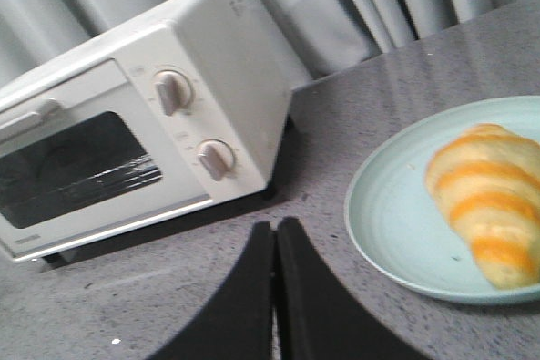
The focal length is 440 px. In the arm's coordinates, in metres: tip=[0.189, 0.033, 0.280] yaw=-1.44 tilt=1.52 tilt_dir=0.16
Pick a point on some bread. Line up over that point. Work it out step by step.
Bread: at (494, 195)
Where the gripper would land: below the image
Offset right in the image ≈ 0.084 m
Offset up in the image ≈ 0.138 m
Image right, in the arm's axes = (cos(yaw), sin(yaw)) = (cos(-1.44), sin(-1.44)) = (0.130, -0.991)
Image up, in the arm's axes = (-sin(yaw), cos(yaw)) = (0.991, 0.130)
Move = offset right * image right + offset up * image up = 0.084 * (0.130, -0.991) + 0.138 * (0.991, 0.130) = (0.148, -0.065) m
Target = tip + move = (0.189, 0.033) + (0.148, -0.065) = (0.337, -0.032) m
Distance to move = sqrt(0.148^2 + (-0.065)^2) = 0.162 m
Lined up before the move (within 0.02 m)? 0.162 >= 0.02, so no
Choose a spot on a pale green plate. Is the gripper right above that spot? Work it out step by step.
Pale green plate: at (392, 223)
Where the gripper would land: below the image
Offset right in the image ≈ 0.019 m
Offset up in the image ≈ 0.192 m
Image right, in the arm's axes = (cos(yaw), sin(yaw)) = (cos(-1.44), sin(-1.44)) = (0.130, -0.991)
Image up, in the arm's axes = (-sin(yaw), cos(yaw)) = (0.991, 0.130)
Move = offset right * image right + offset up * image up = 0.019 * (0.130, -0.991) + 0.192 * (0.991, 0.130) = (0.193, 0.006) m
Target = tip + move = (0.189, 0.033) + (0.193, 0.006) = (0.382, 0.039) m
Distance to move = sqrt(0.193^2 + 0.006^2) = 0.193 m
Lined up (within 0.02 m)? 0.193 >= 0.02, so no
